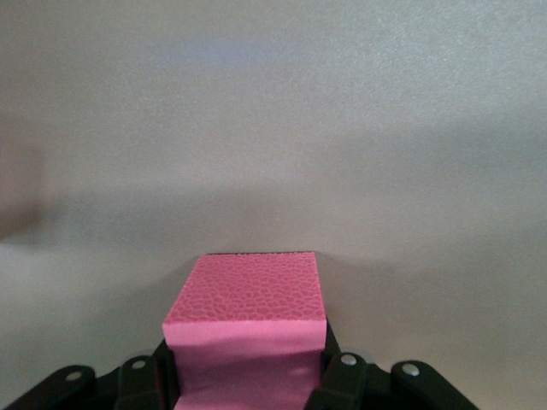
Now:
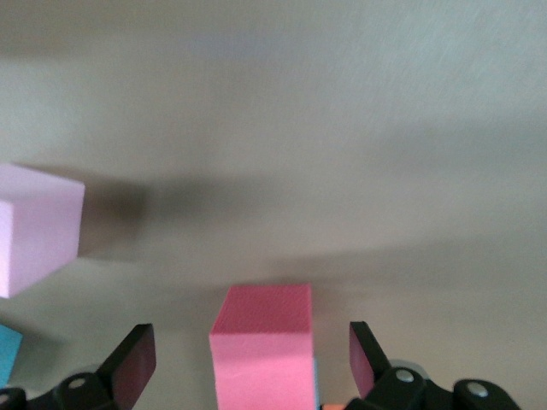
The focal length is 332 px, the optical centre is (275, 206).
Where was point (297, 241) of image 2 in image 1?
[294, 191]
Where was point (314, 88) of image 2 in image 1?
out of view
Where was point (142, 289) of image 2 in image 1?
[79, 271]
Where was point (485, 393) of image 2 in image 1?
on the gripper
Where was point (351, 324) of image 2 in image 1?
on the gripper
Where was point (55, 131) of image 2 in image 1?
out of view
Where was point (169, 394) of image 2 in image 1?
out of view
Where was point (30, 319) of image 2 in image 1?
out of view
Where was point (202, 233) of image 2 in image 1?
[159, 185]
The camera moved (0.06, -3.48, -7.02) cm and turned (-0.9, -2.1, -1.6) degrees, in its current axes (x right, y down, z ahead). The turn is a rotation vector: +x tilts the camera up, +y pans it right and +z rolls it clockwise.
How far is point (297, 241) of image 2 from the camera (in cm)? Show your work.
Same point in image 1: (294, 191)
Lens distortion: small
With the camera's turn undone = (294, 191) rotated by (0.9, 2.1, 1.6) degrees = (307, 186)
Shift in y = 186 - 241 = -55 px
Pixels from centre = 186 - 206 = -20 px
Depth = (focal length · move down - pixels from centre · move ahead) / shift = (332 · (-3.48) - (-20) · (-7.02)) / (-55) = (-1155.36 - 140.4) / (-55) = -1295.76 / (-55) = 23.6 cm
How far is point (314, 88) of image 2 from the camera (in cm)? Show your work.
Same point in image 1: out of view, so can't triangulate
Depth ≈ 21.0 cm
